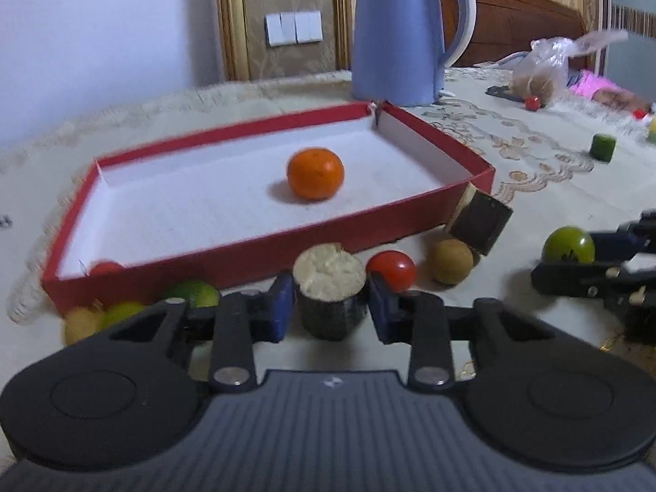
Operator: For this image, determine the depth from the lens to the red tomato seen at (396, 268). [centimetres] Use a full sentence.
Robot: The depth at the red tomato seen at (396, 268) is 17.4 centimetres.
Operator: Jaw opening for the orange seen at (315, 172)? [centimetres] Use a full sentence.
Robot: A grasp on the orange seen at (315, 172) requires a jaw opening of about 4.4 centimetres.
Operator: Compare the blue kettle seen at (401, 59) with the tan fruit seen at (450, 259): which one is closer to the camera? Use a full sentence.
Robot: Looking at the blue kettle seen at (401, 59) and the tan fruit seen at (450, 259), what sits nearer the lens is the tan fruit.
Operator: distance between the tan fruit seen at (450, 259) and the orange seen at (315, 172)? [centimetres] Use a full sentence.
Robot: The estimated distance from the orange seen at (315, 172) to the tan fruit seen at (450, 259) is 12.0 centimetres.
